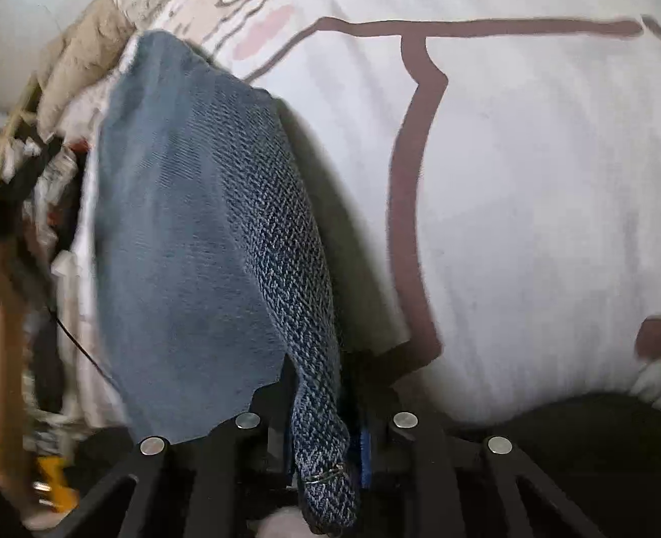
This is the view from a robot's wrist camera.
camera depth of the spot at pixel <209, 257>: 168 millimetres
farther item, the spot at pixel <80, 387> vs the bedspread at <551, 217>: The spot at pixel <80, 387>
the spot at pixel <270, 293> range from camera: 98 millimetres
